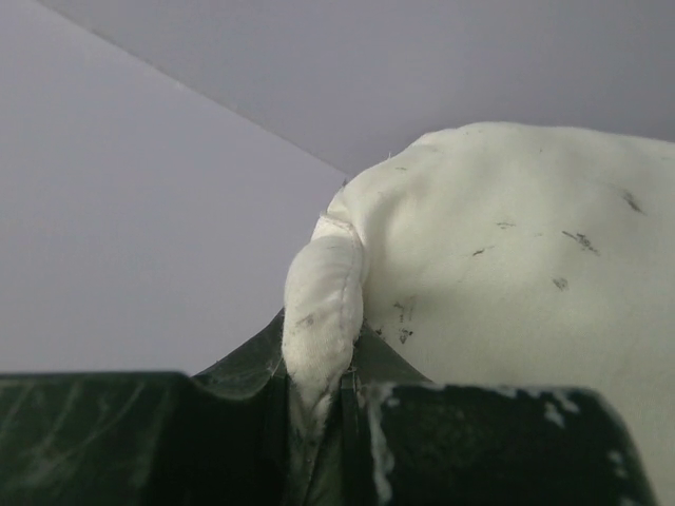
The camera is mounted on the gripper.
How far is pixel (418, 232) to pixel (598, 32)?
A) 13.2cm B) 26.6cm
B
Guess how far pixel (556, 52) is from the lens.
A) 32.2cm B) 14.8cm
A
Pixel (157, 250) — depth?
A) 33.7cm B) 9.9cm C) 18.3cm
A
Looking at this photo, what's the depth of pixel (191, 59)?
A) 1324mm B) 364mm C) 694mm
B
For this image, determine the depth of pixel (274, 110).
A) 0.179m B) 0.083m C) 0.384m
C
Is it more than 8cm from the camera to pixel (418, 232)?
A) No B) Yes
B
